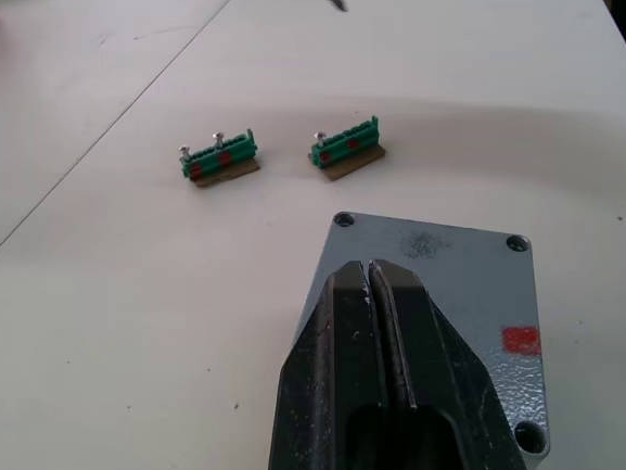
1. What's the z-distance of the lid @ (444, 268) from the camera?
Measured from the camera, the lid @ (444, 268) is 0.139 m away.
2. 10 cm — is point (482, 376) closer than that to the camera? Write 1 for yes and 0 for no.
1
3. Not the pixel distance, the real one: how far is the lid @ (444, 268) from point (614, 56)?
The lid @ (444, 268) and point (614, 56) are 0.342 m apart.
